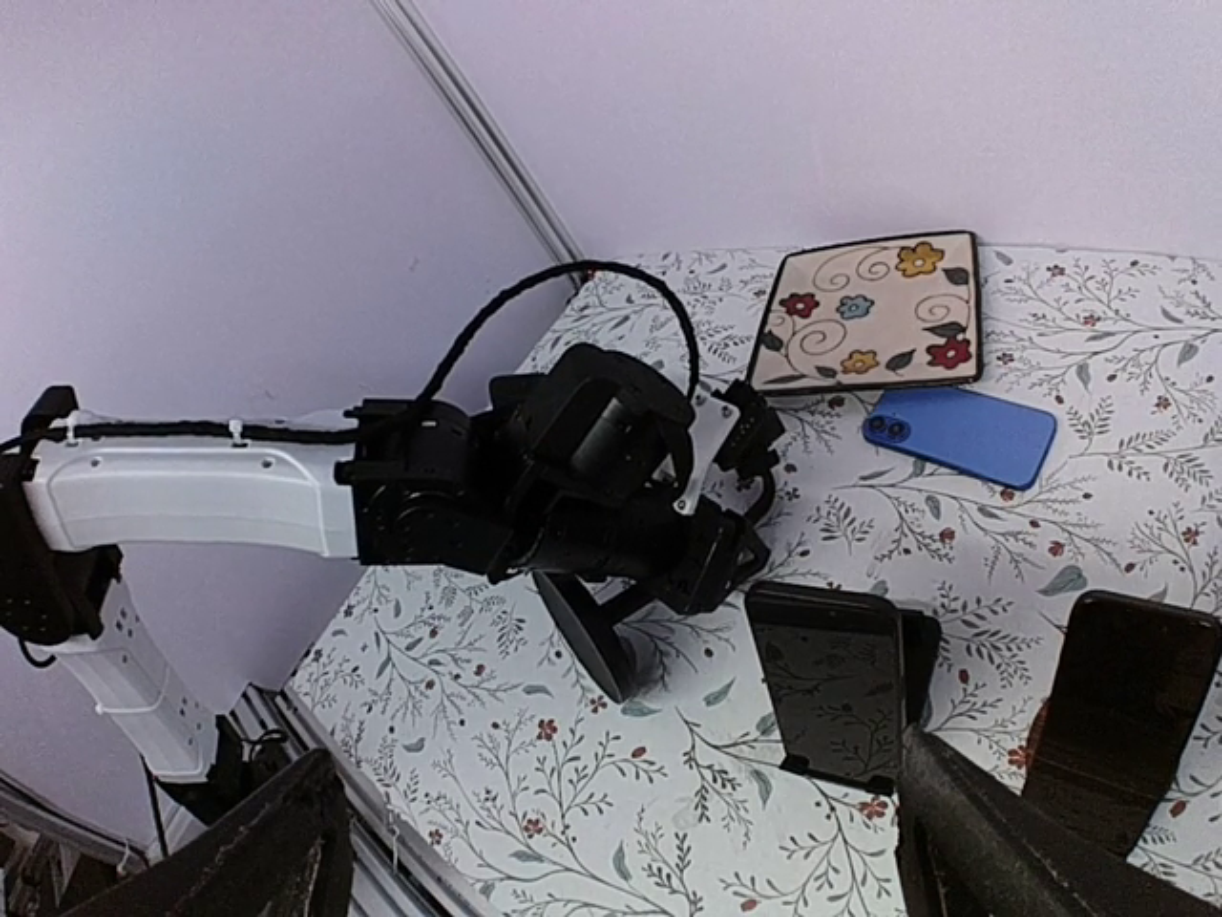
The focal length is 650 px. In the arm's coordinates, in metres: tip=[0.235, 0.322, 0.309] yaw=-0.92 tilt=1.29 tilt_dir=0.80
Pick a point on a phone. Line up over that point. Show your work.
Phone: at (986, 438)
Going straight down, the gripper lands at: (884, 900)
Error right in the image ≈ 0.152 m
Error up in the image ≈ 0.279 m
Image right, in the arm's axes = (cos(yaw), sin(yaw)) = (cos(-0.92), sin(-0.92)) = (0.606, -0.796)
Image up, in the arm's axes = (-sin(yaw), cos(yaw)) = (0.796, 0.606)
Move = error right × image right + error up × image up = 0.152 × (0.606, -0.796) + 0.279 × (0.796, 0.606) = (0.314, 0.048) m
Target = tip + move = (0.235, 0.322) + (0.314, 0.048) = (0.549, 0.370) m
Distance to move = √(0.314² + 0.048²) = 0.318 m
Lined up before moving (within 0.02 m)? 0.318 ≥ 0.02, so no
